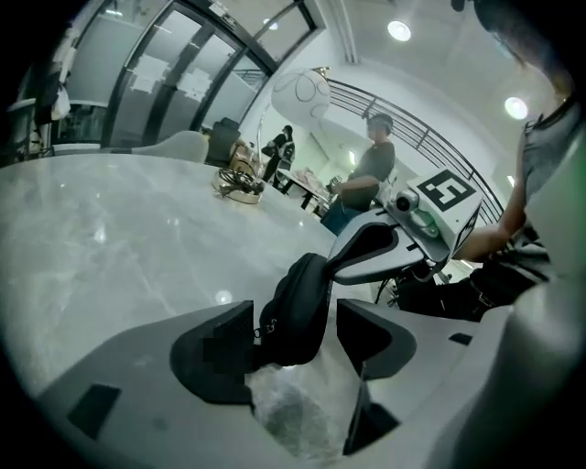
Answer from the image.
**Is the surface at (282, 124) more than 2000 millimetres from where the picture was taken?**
yes

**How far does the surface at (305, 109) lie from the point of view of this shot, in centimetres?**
about 22.3 centimetres

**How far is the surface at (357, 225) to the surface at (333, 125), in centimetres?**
about 386.6 centimetres

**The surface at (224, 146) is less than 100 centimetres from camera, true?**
no

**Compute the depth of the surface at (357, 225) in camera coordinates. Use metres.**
about 0.172 metres

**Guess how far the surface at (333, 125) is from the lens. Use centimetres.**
about 283.6 centimetres

